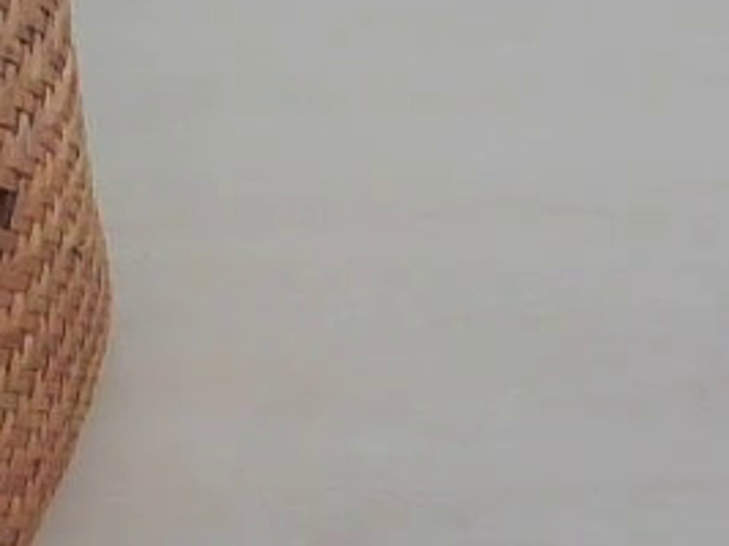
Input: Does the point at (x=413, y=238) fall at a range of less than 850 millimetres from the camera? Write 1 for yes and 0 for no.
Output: 1
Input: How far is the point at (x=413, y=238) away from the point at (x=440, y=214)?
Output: 17 millimetres
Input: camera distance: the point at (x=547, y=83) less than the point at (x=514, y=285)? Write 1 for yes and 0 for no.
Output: 0
